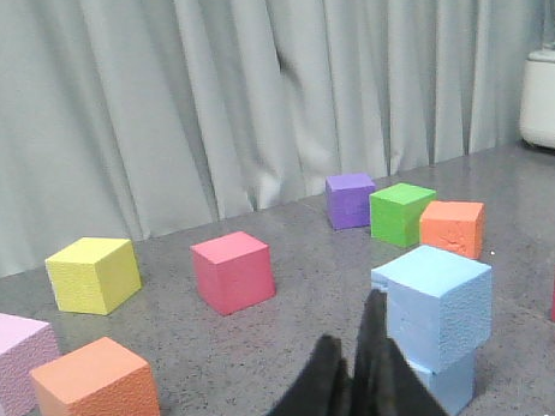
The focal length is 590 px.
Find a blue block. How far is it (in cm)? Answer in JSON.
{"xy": [440, 289], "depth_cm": 38.1}
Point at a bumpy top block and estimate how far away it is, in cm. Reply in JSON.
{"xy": [398, 206], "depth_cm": 71.0}
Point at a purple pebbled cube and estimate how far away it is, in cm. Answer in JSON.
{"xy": [350, 191], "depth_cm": 77.4}
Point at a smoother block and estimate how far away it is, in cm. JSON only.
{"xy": [95, 392], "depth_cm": 39.7}
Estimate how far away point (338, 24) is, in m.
0.866
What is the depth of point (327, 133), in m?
0.915
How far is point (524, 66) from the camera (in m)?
1.129
